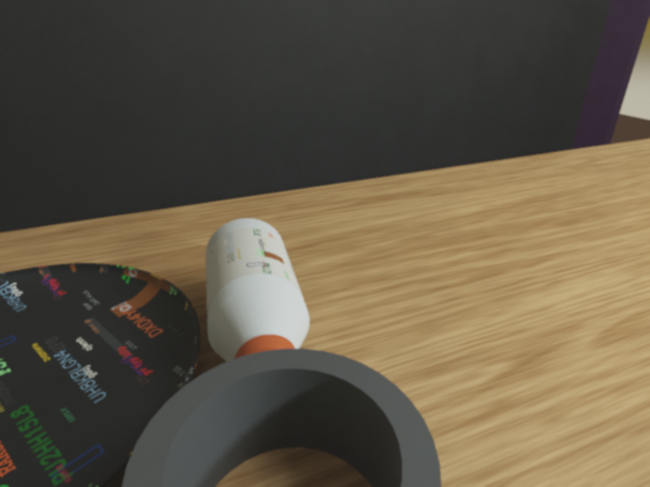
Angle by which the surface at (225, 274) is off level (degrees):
33
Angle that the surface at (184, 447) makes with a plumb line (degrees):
0
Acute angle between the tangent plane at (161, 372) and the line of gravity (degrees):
90
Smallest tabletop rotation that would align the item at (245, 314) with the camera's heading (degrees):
14
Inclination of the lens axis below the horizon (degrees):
28
